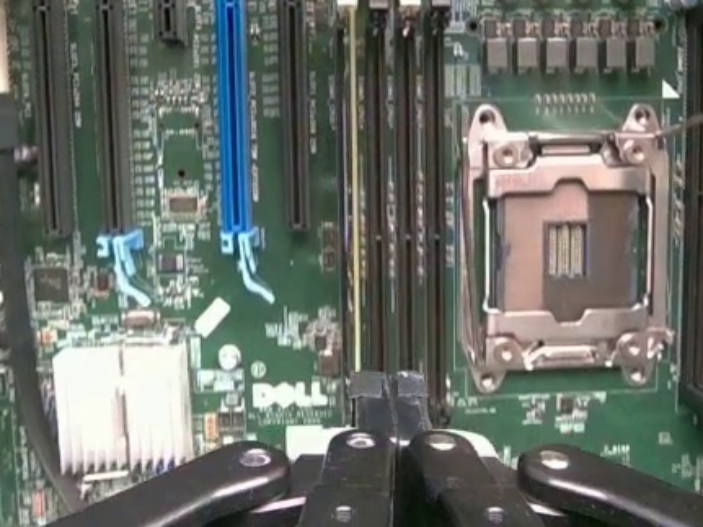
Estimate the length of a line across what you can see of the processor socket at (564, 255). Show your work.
Physical span ≈ 8.3 cm
Edge pixels: (562, 133), (566, 368)
Span in pixels = √((566 - 562)² + (368 - 133)²) = 235 px
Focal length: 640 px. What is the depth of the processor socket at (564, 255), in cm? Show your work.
Depth = focal length × physical span / span in pixels = 640 × 8.3 / 235 = 22.6 cm
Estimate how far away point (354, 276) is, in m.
0.226
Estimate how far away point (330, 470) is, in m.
0.097
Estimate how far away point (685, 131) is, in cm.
22.9
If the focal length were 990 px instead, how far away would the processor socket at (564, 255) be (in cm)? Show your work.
Depth = focal length × physical span / span in pixels = 990 × 8.3 / 235 = 35.0 cm
